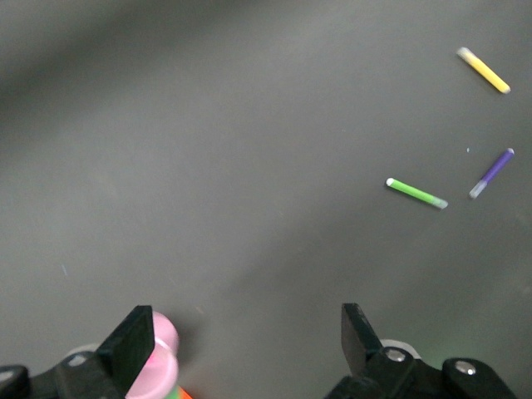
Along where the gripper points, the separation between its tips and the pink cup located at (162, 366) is 270 mm.
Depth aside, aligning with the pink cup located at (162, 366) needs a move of 139 mm to the left and 193 mm down.
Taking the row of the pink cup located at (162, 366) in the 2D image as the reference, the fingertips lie above it.
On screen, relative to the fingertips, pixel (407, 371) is lower.
